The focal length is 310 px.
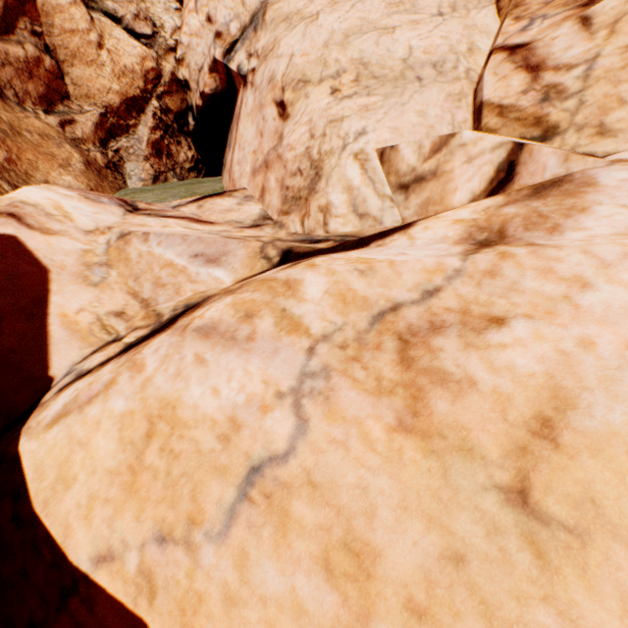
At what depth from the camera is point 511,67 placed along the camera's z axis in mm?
6559

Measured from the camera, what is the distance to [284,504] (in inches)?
99.3

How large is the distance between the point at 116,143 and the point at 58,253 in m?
10.8

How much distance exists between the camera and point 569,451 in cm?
217

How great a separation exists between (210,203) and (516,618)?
10229 mm

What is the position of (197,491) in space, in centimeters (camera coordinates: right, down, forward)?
(-101, 155, 274)

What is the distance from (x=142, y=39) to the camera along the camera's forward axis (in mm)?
13984

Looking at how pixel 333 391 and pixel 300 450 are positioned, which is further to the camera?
pixel 333 391

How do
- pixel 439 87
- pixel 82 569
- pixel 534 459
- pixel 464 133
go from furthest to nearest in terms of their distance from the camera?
pixel 439 87 > pixel 464 133 > pixel 82 569 > pixel 534 459

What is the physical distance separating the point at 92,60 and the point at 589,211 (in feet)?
55.6

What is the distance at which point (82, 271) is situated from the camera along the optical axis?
6336mm

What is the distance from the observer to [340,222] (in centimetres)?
650

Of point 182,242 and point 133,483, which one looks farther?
point 182,242

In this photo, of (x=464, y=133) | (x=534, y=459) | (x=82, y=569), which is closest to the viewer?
(x=534, y=459)

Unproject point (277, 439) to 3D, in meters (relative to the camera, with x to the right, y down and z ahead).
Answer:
(-0.34, 1.14, 2.87)

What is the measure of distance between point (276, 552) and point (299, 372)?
150cm

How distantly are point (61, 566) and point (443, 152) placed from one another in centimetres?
744

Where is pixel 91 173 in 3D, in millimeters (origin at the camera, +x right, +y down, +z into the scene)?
(-8925, -5655, 12609)

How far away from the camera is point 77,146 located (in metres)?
12.6

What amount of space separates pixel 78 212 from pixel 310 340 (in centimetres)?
756

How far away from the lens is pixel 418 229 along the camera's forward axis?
4.76 meters

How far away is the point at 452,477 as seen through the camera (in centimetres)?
235

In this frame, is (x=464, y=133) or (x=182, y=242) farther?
(x=182, y=242)
